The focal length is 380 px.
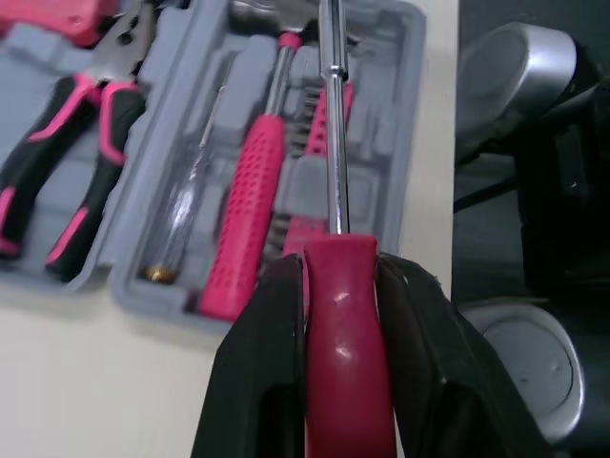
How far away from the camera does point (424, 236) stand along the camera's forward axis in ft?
0.648

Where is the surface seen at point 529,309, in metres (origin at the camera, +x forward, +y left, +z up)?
(0.250, -0.145, -0.052)

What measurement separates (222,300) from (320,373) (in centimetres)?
9.9

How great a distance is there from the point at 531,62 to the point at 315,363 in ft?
1.053

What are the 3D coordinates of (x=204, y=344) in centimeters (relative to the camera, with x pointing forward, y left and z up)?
(17.4, 4.9, -5.3)

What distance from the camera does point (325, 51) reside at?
122 mm

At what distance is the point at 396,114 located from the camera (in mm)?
205

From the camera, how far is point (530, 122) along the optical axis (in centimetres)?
29.9

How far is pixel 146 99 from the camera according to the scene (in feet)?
0.660

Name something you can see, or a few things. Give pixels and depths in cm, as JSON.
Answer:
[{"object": "steel shaft", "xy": [335, 114], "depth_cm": 11.4}, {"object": "red-handled screwdriver", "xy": [342, 363], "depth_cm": 7.7}]

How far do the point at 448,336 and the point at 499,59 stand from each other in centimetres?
33.1

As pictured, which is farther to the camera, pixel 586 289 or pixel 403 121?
pixel 586 289

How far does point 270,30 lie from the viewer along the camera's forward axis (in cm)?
22.0

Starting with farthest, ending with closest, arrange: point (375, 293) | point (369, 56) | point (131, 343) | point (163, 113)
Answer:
point (369, 56) → point (163, 113) → point (131, 343) → point (375, 293)

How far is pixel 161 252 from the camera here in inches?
6.96

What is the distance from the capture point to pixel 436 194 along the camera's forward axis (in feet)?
0.675

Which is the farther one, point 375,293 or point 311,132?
point 311,132

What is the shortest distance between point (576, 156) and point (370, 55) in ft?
0.464
